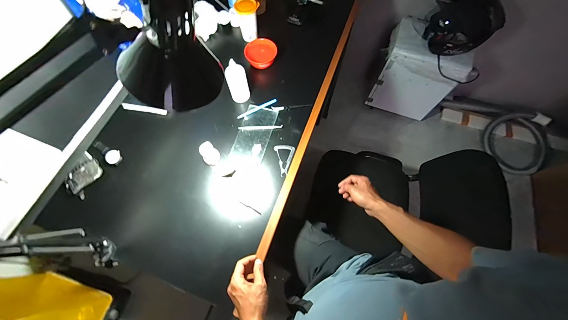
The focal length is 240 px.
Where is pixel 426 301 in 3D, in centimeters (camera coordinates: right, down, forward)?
(16.2, 16.0, 27.4)

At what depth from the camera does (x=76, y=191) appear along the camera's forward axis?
0.66m

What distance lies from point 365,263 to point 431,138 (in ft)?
4.41

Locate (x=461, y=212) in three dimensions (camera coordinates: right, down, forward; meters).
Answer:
(0.623, 0.183, 0.845)

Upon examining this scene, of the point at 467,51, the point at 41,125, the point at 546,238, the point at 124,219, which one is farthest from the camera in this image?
the point at 546,238

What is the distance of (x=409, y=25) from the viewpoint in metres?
1.24

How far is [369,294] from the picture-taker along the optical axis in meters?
0.41

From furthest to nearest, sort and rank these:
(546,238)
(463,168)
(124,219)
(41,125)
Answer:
(546,238), (463,168), (124,219), (41,125)

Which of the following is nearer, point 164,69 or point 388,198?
point 164,69

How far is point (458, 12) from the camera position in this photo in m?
1.09

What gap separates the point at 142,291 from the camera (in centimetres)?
78.9

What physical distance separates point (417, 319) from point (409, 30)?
4.574 ft

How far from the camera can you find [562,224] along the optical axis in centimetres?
123.8

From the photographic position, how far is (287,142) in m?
0.76

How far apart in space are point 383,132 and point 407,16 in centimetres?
72.5

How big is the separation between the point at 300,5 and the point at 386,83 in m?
0.78

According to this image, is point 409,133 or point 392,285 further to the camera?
point 409,133

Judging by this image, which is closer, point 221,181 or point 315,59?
point 221,181

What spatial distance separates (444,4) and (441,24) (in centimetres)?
9.8

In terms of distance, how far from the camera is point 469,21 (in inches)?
43.09

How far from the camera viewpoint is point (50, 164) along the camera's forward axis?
0.53 metres

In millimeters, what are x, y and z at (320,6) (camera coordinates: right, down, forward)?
(138, -582, 918)

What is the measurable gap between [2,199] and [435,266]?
0.85 m
